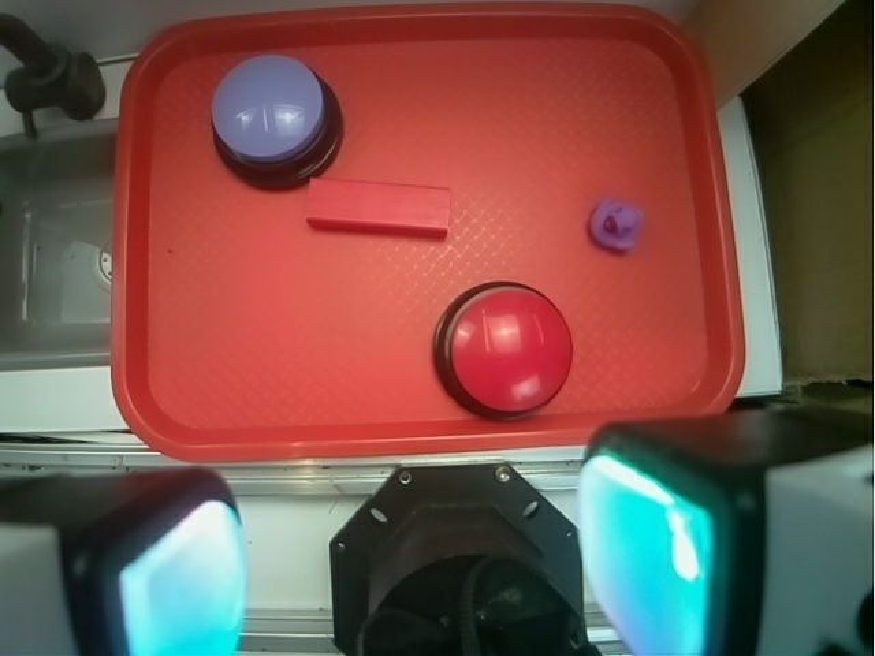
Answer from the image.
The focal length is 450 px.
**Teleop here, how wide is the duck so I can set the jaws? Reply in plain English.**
Around 3.4 centimetres across.

